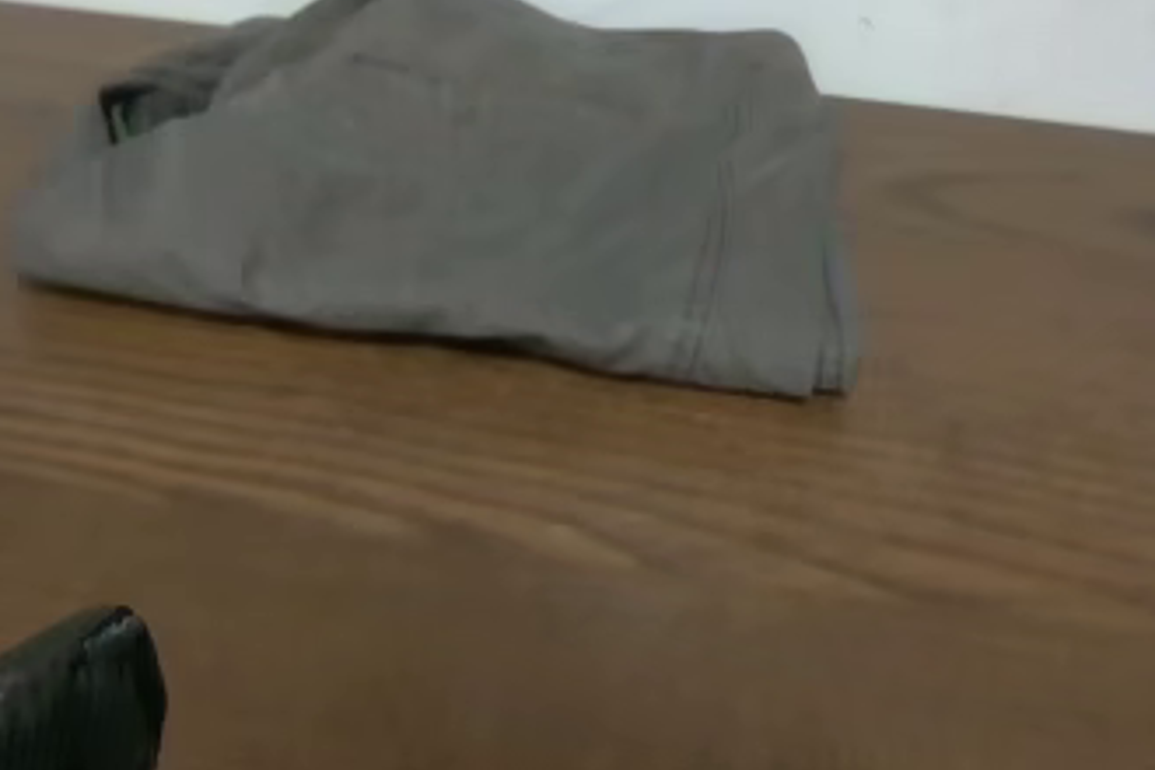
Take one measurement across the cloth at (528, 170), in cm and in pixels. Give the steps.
True span ≈ 29.1 cm
Endpoints: (93, 105), (833, 217)
Span in the image = √((833 - 93)² + (217 - 105)²) = 748 px
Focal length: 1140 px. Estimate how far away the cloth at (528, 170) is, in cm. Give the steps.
Distance = focal length × true span / span in the image = 1140 × 29.1 / 748 = 44.4 cm
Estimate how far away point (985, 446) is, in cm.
37.3
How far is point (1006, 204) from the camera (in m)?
0.52
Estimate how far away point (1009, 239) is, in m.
0.49
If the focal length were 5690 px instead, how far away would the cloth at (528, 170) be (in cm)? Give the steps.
Distance = focal length × true span / span in the image = 5690 × 29.1 / 748 = 221.4 cm
